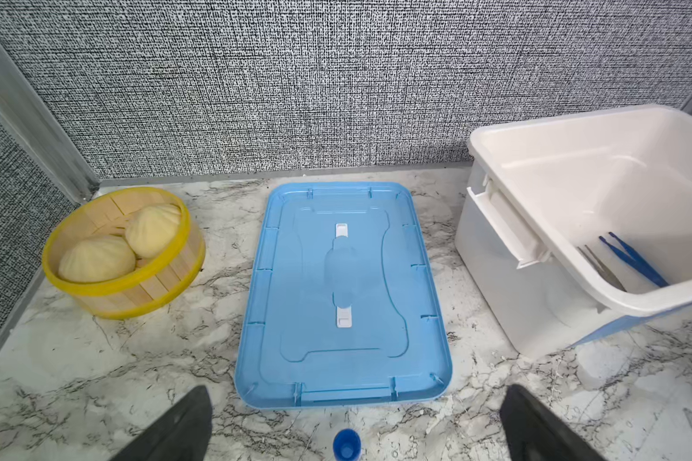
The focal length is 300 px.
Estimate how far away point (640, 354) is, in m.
0.370
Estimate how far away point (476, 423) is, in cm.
31.6
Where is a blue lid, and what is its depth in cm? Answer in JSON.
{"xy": [344, 338], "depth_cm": 36.3}
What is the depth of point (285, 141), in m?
0.562
